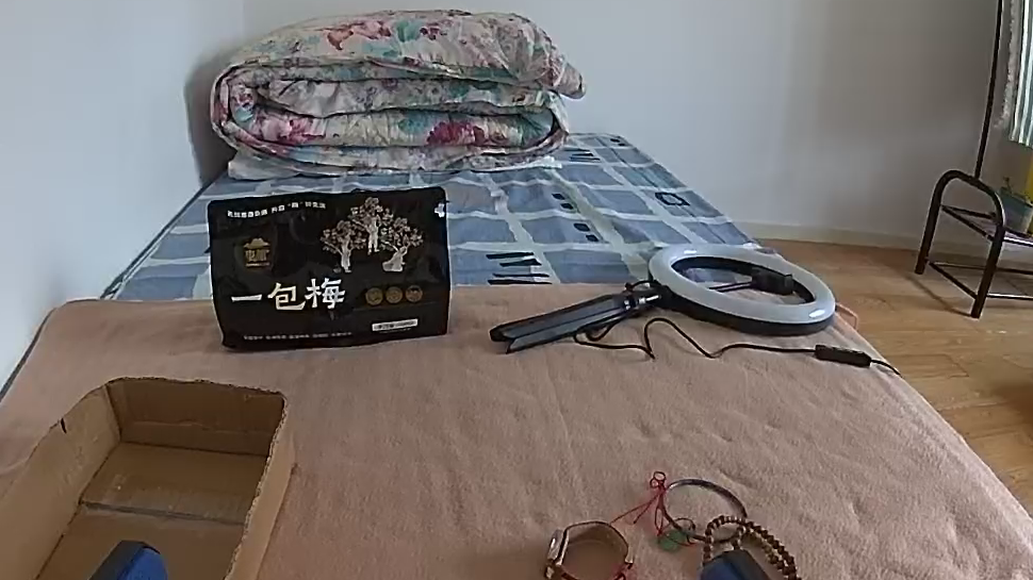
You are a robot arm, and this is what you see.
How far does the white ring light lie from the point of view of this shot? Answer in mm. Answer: 683
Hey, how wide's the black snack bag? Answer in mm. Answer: 151
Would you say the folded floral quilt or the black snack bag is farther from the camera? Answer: folded floral quilt
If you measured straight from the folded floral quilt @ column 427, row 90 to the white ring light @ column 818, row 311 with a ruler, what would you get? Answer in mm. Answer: 850
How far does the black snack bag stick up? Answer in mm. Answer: 142
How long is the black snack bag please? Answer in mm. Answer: 235
